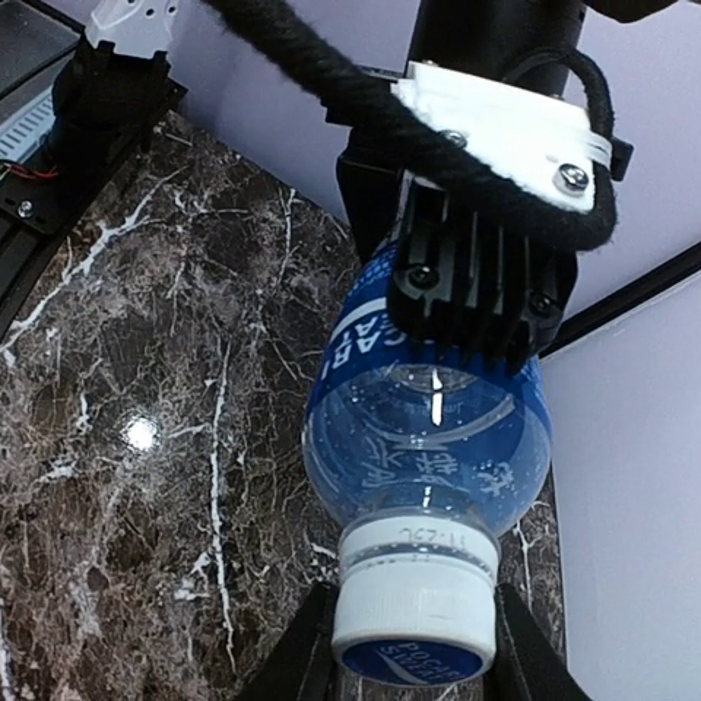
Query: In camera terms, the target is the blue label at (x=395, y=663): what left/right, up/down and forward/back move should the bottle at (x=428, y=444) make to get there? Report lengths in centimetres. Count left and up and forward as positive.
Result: (0.6, -3.5, -2.0)
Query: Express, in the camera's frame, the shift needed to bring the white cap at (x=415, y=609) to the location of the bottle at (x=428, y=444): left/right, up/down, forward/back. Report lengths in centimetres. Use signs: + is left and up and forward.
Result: (-0.3, 2.3, 2.2)
